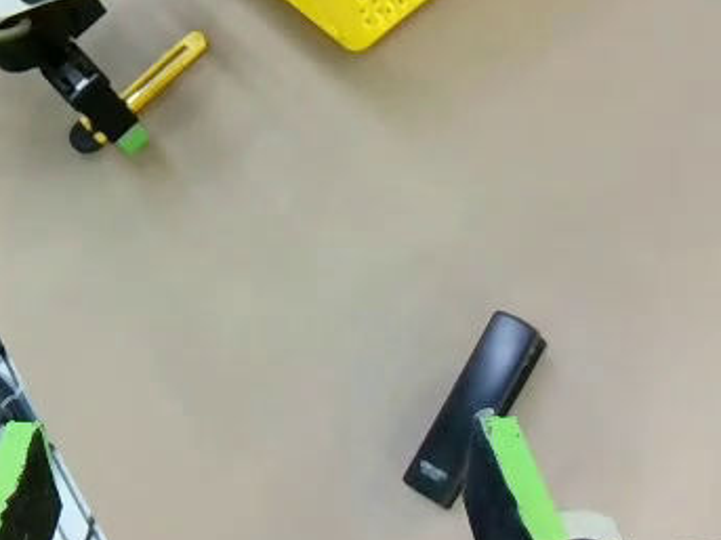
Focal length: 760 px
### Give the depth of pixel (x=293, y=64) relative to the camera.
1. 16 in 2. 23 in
2

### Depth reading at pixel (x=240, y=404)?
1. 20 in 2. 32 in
1

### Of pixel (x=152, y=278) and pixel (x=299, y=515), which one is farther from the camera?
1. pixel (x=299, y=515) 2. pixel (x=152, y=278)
2

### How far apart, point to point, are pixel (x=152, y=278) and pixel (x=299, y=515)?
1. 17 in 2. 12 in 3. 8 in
3

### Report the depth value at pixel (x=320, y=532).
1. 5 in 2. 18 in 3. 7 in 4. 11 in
2

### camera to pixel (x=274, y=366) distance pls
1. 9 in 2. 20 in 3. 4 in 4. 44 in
2

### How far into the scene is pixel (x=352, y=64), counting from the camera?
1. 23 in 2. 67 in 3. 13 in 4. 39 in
1

